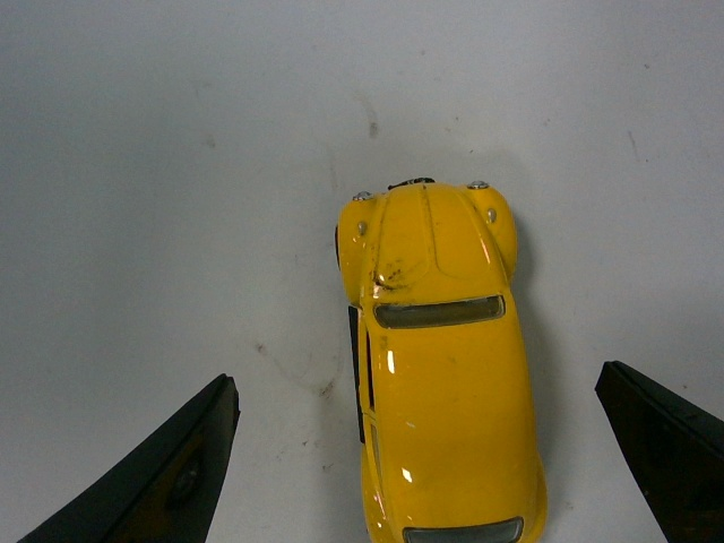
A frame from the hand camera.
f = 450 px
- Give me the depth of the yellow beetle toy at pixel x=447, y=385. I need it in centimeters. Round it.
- 10 centimeters
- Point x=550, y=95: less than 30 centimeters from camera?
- Yep
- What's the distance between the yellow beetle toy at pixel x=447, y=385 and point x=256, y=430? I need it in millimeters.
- 67 millimeters
